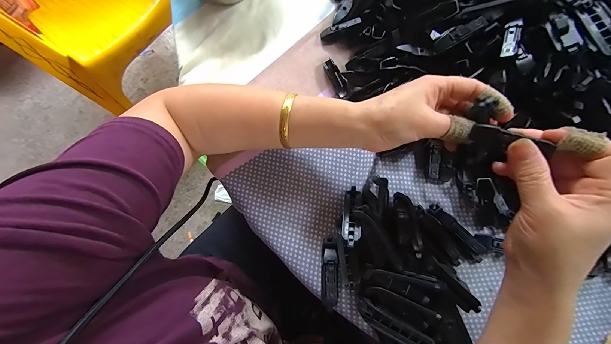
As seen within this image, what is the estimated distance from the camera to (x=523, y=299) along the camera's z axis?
20.4cm

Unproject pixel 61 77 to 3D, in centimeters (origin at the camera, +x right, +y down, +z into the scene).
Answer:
(-80.0, -31.1, 87.0)

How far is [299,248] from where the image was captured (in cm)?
29.6

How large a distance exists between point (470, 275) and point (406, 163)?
0.456 feet

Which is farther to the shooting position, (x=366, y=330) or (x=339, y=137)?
(x=366, y=330)

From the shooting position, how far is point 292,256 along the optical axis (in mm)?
295

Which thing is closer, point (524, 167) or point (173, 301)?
point (524, 167)

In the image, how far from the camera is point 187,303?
0.787 feet

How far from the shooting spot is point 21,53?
2.508 feet

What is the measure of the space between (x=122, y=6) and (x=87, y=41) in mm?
181

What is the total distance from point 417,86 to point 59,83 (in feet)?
5.85

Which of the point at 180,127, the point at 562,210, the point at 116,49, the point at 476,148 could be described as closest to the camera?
the point at 562,210

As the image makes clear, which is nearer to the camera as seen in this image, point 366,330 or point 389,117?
point 389,117

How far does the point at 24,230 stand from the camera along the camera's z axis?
0.510ft

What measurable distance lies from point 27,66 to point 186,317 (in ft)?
6.17

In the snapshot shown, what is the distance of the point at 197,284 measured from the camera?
0.883ft

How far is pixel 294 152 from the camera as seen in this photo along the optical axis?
0.32 meters

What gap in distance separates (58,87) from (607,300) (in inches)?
77.85

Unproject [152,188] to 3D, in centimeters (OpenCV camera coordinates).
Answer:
(-13.2, 1.4, 23.1)

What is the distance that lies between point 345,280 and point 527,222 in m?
0.16

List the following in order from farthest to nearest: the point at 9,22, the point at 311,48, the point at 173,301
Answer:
the point at 9,22 → the point at 311,48 → the point at 173,301

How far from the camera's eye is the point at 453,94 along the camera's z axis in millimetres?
231

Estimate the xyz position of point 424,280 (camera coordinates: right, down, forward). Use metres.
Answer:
(0.110, 0.100, 0.246)
